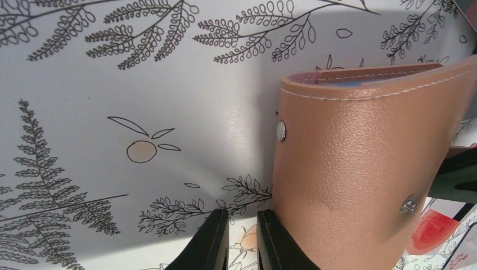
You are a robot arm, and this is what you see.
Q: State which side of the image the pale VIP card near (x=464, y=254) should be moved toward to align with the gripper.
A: left
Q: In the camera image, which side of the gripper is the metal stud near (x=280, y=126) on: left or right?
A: right
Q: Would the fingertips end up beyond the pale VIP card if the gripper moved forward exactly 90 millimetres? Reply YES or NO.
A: YES
